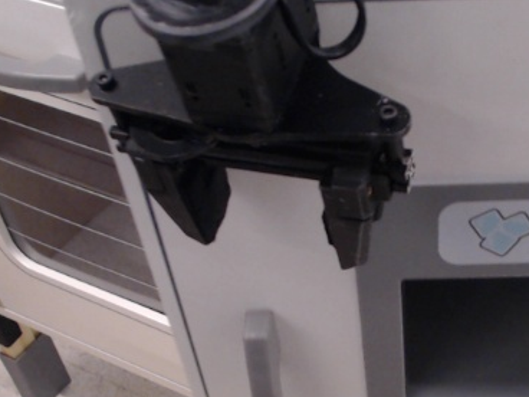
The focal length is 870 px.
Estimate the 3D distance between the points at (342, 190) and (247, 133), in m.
0.033
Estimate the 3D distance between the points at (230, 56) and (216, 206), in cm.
9.6
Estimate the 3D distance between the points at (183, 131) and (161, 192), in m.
0.022
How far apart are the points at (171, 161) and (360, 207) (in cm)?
6.4
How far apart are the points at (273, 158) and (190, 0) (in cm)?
6.8
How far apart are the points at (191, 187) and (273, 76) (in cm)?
6.7
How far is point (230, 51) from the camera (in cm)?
23.2
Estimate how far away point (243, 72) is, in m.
0.238
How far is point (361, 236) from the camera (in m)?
0.288
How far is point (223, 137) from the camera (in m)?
0.261
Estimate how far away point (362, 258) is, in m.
0.303
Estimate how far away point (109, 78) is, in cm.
27.7
